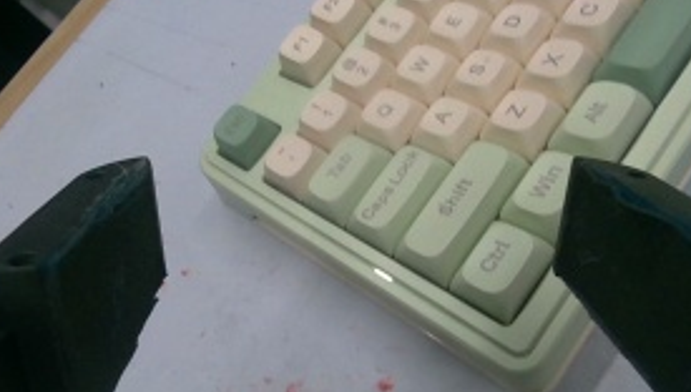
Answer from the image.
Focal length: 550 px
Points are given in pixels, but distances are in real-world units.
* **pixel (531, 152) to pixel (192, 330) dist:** 5 inches
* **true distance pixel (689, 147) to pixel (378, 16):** 4 inches
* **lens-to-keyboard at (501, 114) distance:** 6 inches
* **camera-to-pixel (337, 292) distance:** 7 inches
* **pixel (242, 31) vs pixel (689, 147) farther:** pixel (242, 31)
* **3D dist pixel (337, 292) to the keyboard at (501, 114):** 3 inches
